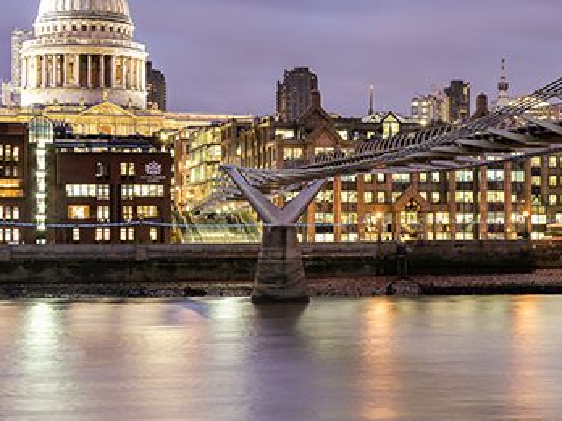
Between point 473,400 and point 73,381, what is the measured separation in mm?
16008

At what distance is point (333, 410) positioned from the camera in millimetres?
46434

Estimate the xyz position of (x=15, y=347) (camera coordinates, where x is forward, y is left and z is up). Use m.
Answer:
(71.31, 12.08, -6.30)

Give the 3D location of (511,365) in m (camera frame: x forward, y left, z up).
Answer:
(59.85, -9.24, -6.26)

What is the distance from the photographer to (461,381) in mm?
53511

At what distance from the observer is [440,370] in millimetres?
57747

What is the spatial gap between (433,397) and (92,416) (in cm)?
1081

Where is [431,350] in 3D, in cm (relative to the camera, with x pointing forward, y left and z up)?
(6644, -669, -625)

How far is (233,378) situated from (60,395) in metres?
7.38

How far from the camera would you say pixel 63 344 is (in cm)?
7243

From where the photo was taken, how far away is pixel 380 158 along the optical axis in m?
79.2

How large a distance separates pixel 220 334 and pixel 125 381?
68.0ft

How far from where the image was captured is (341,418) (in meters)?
44.4

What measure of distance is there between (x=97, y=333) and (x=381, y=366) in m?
24.4

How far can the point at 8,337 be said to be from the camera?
7717 cm

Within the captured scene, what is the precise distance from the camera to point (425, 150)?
68633 millimetres

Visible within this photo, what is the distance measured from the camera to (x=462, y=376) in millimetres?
55210
